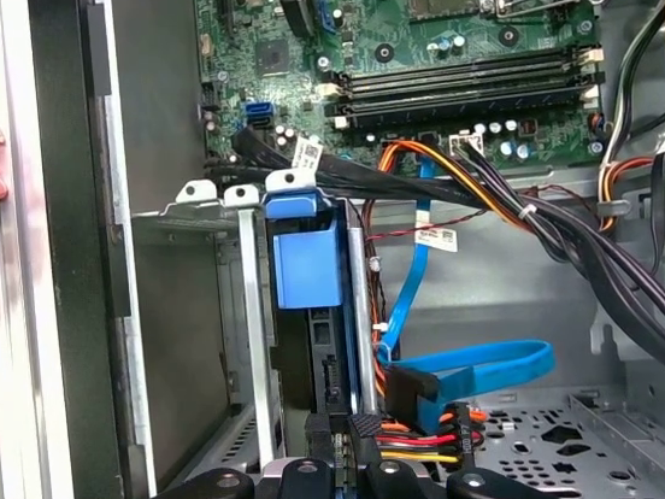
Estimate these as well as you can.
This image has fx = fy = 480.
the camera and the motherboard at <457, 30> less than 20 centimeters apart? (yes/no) no
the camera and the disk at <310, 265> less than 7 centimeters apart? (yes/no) no
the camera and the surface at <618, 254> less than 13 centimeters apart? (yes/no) no
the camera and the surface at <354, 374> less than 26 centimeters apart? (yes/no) yes
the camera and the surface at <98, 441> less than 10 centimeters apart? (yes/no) no
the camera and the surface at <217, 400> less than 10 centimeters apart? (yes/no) no
